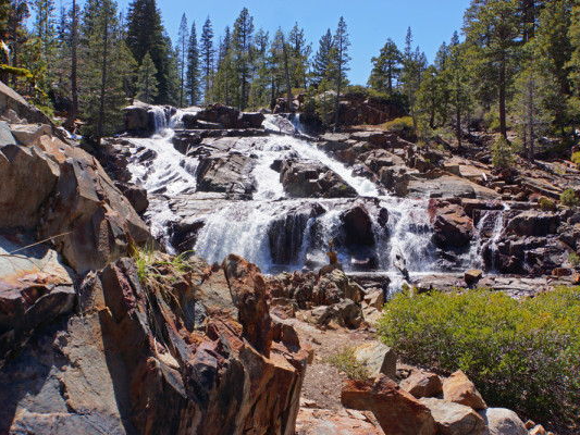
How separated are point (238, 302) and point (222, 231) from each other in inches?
716

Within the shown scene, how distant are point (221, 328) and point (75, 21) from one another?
124 ft

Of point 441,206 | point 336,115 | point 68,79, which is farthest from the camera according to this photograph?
point 336,115

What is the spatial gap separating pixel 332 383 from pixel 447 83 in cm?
4277

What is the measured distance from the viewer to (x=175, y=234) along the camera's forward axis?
75.1ft

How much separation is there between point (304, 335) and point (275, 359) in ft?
17.6

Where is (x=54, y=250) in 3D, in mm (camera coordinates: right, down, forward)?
(-2066, 292, 3751)

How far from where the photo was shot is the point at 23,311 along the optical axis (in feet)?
9.65

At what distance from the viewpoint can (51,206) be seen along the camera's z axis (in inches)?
158

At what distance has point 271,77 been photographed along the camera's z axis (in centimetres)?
6056

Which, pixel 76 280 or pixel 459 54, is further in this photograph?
pixel 459 54

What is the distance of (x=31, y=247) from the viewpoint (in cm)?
360

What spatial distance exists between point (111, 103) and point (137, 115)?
955 centimetres

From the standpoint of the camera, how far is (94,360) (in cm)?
324

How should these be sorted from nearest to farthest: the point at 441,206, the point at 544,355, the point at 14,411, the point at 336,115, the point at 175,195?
the point at 14,411, the point at 544,355, the point at 441,206, the point at 175,195, the point at 336,115

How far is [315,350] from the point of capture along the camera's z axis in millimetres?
9087

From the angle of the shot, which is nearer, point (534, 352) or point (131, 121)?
point (534, 352)

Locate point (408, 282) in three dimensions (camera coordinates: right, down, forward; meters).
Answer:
(5.32, 2.90, 19.16)

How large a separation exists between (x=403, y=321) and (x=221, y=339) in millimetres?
6190

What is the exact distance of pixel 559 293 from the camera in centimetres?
1203

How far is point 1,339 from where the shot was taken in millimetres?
2757

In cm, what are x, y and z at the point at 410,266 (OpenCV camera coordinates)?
(626, 256, 2213)

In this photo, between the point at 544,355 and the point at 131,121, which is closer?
the point at 544,355
